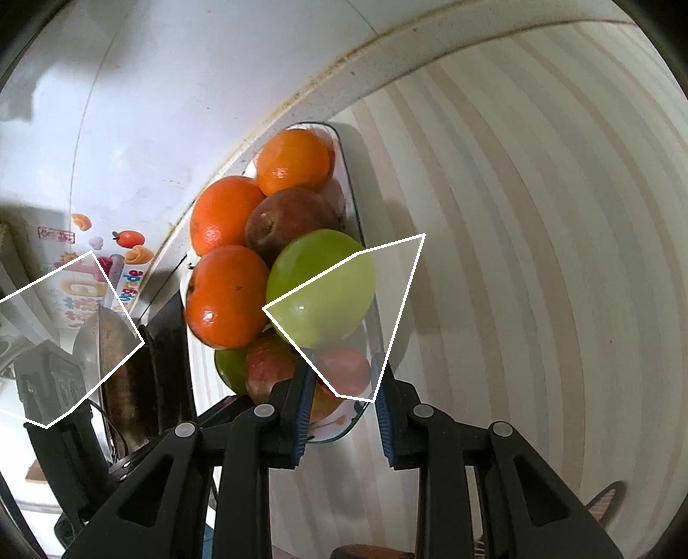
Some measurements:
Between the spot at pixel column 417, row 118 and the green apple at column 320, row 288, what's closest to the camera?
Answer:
green apple at column 320, row 288
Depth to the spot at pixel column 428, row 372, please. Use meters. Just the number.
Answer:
0.154
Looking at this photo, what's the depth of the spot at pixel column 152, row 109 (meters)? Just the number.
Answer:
0.156
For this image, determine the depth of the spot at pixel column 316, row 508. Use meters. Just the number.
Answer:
0.193
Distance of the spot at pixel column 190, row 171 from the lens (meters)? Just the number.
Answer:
0.259
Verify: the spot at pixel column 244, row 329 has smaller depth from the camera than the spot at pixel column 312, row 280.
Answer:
No
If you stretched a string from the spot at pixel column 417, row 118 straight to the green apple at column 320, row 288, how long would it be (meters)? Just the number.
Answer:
0.162
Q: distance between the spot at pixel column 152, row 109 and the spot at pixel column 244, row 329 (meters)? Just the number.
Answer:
0.232
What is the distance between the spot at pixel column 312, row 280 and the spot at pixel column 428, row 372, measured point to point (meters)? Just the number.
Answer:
0.094
